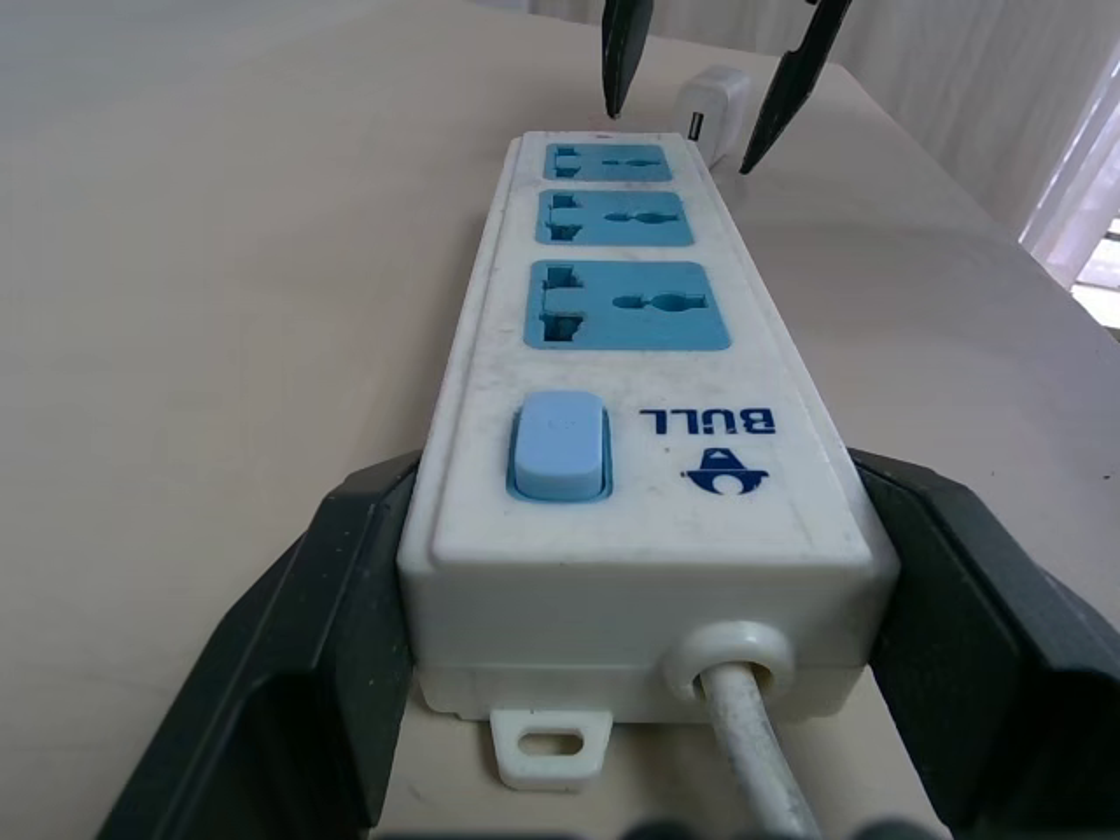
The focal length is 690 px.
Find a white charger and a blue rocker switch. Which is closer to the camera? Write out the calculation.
White charger: at (709, 109), depth ≈ 26.7 cm
Blue rocker switch: at (562, 450), depth ≈ 8.3 cm
Comparison: 8.3 < 26.7
Closer to the camera: blue rocker switch
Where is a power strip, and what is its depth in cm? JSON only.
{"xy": [639, 515], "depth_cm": 7.9}
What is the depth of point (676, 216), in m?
0.157
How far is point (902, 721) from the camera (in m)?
0.076
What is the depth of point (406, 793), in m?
0.087
